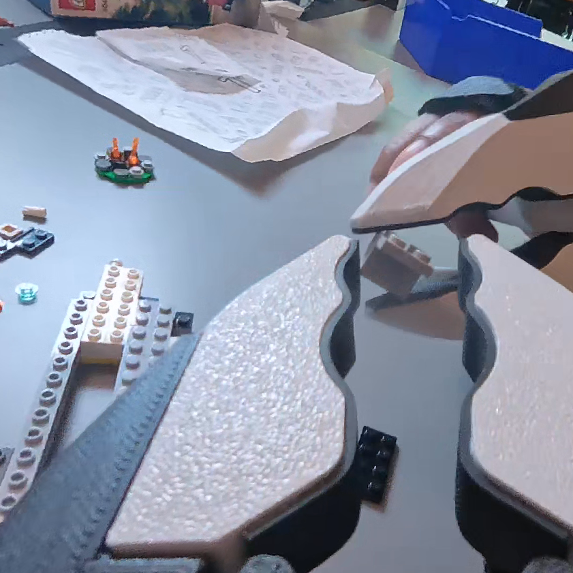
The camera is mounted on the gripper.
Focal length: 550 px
Figure out whether the surface at (322, 155) or the surface at (367, 323) is nearer the camera.
=> surface at (367, 323)
The surface at (546, 129) or the surface at (543, 481), farther from camera?
=> surface at (546, 129)
Is the surface at (494, 253) farther from the camera than the surface at (117, 144)? Yes or no?
=> No.
Find the distance between the surface at (121, 73) and the camera. [cm] No need to be exact. Number only.
=> 45
Report the point-to-point distance between the surface at (494, 253) and the surface at (546, 129). [cm] No need to be exact. Number only.
=> 7
